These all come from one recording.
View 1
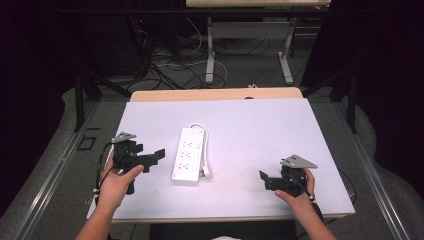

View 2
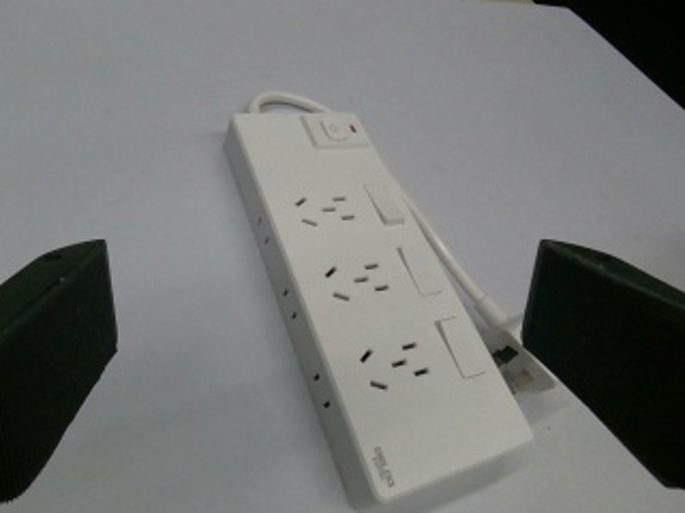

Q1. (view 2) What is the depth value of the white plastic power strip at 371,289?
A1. 22.6 cm

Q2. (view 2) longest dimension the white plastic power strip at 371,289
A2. 21.0 cm

